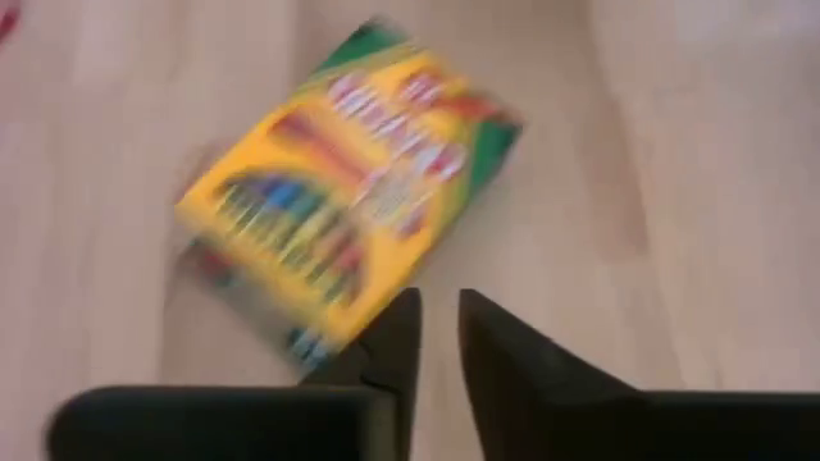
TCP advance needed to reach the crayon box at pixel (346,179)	1.5 inches
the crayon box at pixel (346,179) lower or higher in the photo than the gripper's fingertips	higher
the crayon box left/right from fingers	1.2 inches left
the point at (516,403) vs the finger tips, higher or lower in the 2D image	lower
